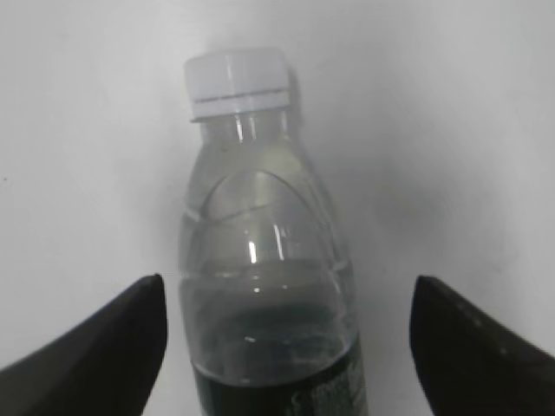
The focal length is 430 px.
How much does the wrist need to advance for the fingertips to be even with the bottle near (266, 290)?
1.2 centimeters
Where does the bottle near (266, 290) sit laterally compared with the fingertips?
left: 0.6 centimeters
